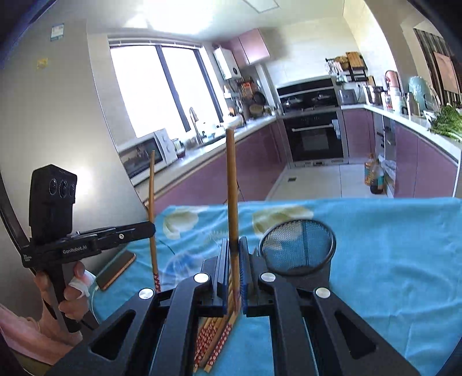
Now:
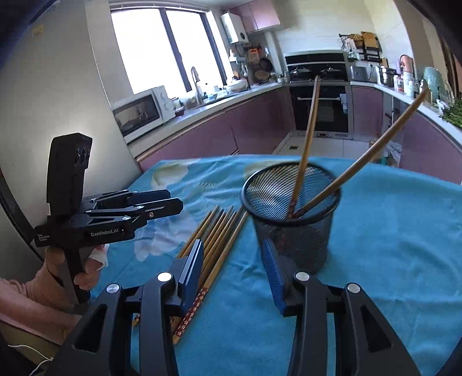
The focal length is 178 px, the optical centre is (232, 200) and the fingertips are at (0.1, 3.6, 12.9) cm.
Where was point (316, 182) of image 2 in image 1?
[316, 227]
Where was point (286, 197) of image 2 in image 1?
[292, 242]
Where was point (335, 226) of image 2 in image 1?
[335, 263]
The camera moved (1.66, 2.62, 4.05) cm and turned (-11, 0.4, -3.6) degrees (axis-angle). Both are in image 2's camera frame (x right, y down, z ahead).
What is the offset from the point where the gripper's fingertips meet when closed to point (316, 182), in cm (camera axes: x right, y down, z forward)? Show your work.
Same point in image 1: (316, 227)
Lens distortion: too large to triangulate
Estimated depth ≈ 16.5 cm
Right of the camera ≈ 8.5 cm
Down from the camera ≈ -1.8 cm
Offset = (right, down, depth) − fingertips = (8.5, -1.8, 16.5) − (0.1, 3.6, 12.9) = (8.4, -5.4, 3.6) cm
Between the fingers? no
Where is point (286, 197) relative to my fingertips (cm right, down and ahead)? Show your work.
Same point in image 1: (292, 242)
Lens distortion: too large to triangulate
Estimated depth ≈ 17.9 cm
Right of the camera ≈ 5.6 cm
Down from the camera ≈ -0.3 cm
Offset = (right, down, depth) − fingertips = (5.6, -0.3, 17.9) − (0.1, 3.6, 12.9) = (5.5, -3.9, 5.0) cm
Between the fingers? no
